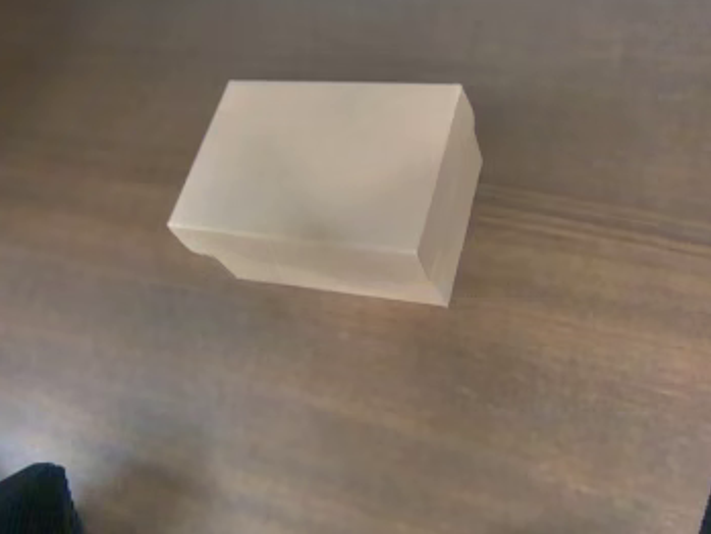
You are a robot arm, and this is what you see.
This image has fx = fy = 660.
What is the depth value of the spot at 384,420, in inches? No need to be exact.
19 inches
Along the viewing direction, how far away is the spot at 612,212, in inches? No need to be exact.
19 inches
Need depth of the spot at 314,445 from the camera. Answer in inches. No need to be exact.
19 inches
